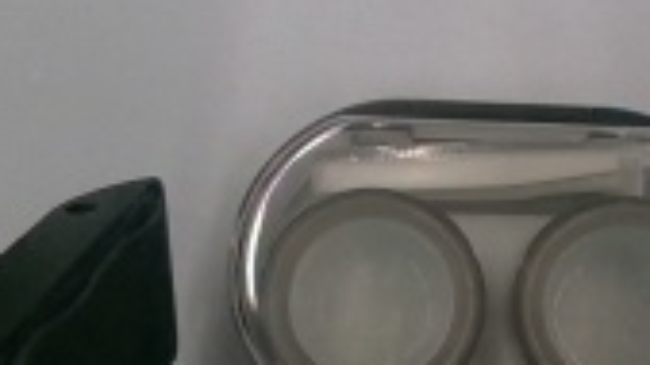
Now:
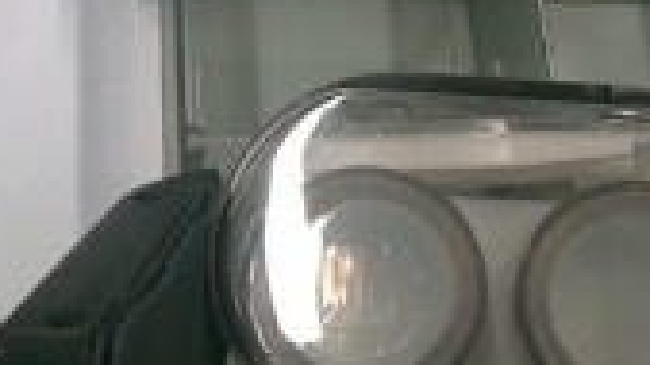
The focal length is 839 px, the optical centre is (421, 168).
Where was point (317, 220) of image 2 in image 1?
moved
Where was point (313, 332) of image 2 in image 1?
moved
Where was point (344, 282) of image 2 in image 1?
moved
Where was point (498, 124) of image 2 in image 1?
moved
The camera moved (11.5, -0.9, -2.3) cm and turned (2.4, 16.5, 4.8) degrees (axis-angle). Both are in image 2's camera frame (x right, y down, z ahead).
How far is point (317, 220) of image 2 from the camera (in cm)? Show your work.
Same point in image 1: it moved, so can't triangulate
Depth ≈ 8.0 cm
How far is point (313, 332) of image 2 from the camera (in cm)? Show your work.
Same point in image 1: it moved, so can't triangulate
Depth ≈ 7.7 cm
